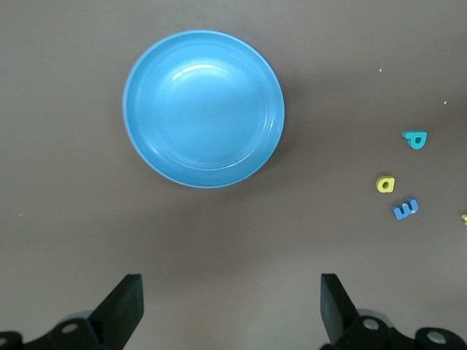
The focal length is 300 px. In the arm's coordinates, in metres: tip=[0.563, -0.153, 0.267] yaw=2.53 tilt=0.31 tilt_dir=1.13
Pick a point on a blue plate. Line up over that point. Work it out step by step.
Blue plate: pixel (203, 102)
Going straight down, the gripper lands at: (233, 138)
Offset right in the picture ≈ -0.035 m
Offset up in the picture ≈ 0.049 m
Picture right, in the arm's axes = (cos(yaw), sin(yaw)) = (cos(2.53), sin(2.53)) = (-0.819, 0.574)
Picture up, in the arm's axes = (-sin(yaw), cos(yaw)) = (-0.574, -0.819)
Move = offset right × picture right + offset up × picture up = -0.035 × (-0.819, 0.574) + 0.049 × (-0.574, -0.819) = (0.001, -0.060) m
Target = tip + move = (0.563, -0.153) + (0.001, -0.060) = (0.564, -0.213) m
Distance to move = √(0.001² + (-0.060)²) = 0.060 m
Lined up before moving (within 0.02 m)? 0.060 ≥ 0.02, so no
